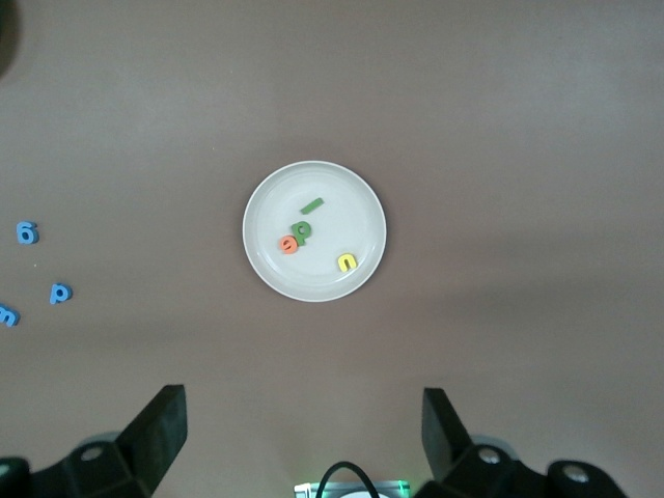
Distance, the surface at (307, 198) to the beige plate at (273, 273)? (Unit: m)
Answer:
about 0.119 m
Find the distance between the beige plate at (273, 273) and the camera. (Unit: m)
Answer:
about 0.582 m
The surface at (257, 292) and the surface at (501, 371): distance? (Unit: m)
Answer:
about 0.399 m
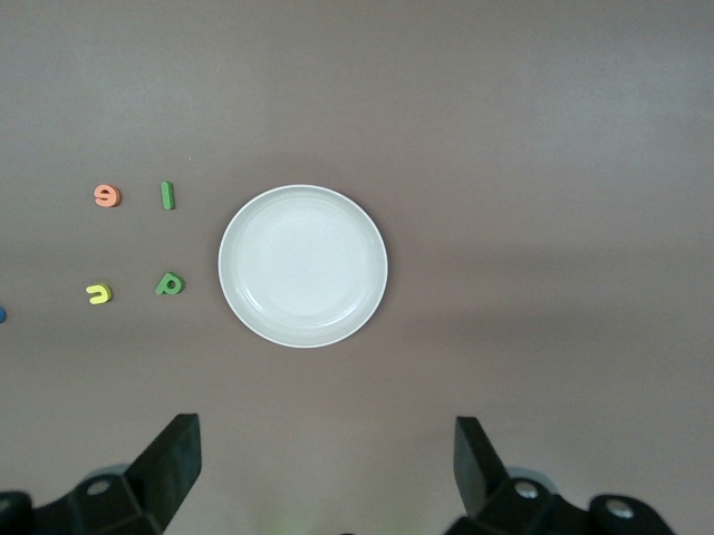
Distance, the beige plate at (302, 265) to the surface at (530, 176)? (Unit: m)
Answer:
about 0.293 m
Find the distance between the beige plate at (302, 265) and the camera. (Unit: m)
Answer:
about 0.528 m
The surface at (324, 357) and the surface at (331, 282): distance? (Unit: m)
Answer:
about 0.104 m
